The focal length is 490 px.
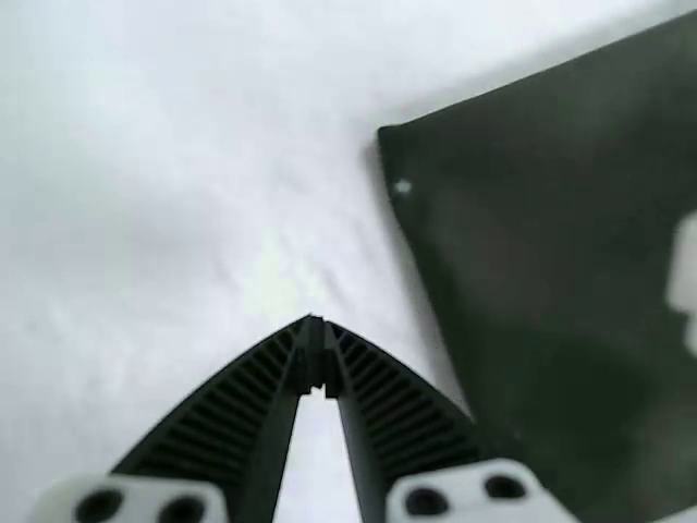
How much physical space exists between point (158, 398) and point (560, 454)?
0.164 meters

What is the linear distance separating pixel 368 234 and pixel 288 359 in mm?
86

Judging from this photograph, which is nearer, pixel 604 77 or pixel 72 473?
pixel 604 77

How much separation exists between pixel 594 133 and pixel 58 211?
0.646 feet

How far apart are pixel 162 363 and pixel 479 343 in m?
0.130

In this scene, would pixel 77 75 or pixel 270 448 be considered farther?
pixel 77 75

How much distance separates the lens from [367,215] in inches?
7.43

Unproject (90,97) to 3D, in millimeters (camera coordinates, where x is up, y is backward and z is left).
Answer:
(62, -185, 96)

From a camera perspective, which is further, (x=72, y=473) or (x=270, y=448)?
(x=72, y=473)

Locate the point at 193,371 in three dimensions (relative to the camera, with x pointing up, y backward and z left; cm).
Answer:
(-4.6, -20.8, 6.5)

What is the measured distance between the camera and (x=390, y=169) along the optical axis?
0.562ft

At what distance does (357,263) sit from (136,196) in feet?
0.293

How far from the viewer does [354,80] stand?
178 millimetres

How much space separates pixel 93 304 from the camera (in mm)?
198

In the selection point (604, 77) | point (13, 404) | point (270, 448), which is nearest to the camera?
point (270, 448)

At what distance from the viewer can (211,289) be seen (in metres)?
0.199

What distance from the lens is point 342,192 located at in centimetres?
18.7

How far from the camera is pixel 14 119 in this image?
0.617 feet

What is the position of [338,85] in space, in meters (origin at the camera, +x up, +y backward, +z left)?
(0.064, -0.179, 0.004)

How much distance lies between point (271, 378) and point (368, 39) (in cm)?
12.7

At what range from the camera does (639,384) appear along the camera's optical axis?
0.180 metres

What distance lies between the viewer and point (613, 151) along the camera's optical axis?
165 millimetres

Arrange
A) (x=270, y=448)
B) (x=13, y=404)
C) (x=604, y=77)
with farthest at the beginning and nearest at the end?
1. (x=13, y=404)
2. (x=604, y=77)
3. (x=270, y=448)
